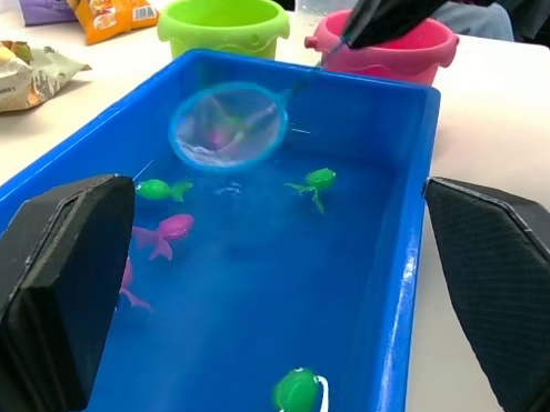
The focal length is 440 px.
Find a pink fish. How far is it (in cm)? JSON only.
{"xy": [173, 229], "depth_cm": 27.2}
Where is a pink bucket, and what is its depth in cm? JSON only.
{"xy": [436, 49], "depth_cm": 30.2}
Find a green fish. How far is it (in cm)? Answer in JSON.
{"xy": [321, 179], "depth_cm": 30.6}
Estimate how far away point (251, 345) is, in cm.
21.9
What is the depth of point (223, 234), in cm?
27.6
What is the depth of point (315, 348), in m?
0.216
